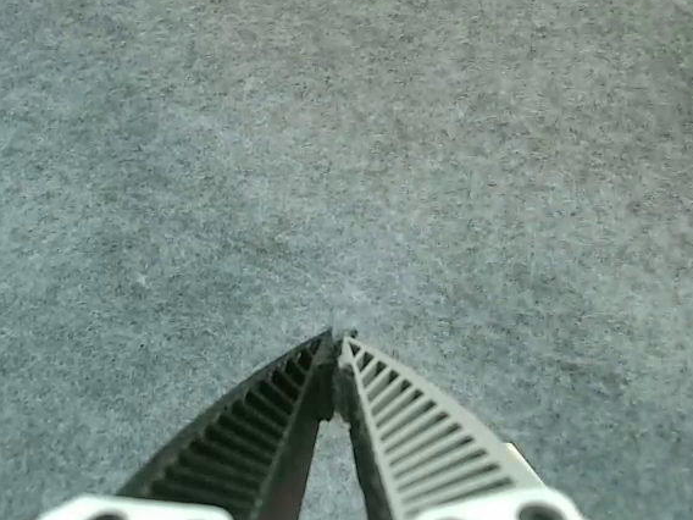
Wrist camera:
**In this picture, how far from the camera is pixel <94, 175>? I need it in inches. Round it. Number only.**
10

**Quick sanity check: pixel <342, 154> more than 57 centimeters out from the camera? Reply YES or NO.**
NO.

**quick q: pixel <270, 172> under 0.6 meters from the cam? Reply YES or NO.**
YES.

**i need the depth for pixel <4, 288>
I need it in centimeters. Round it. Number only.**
22

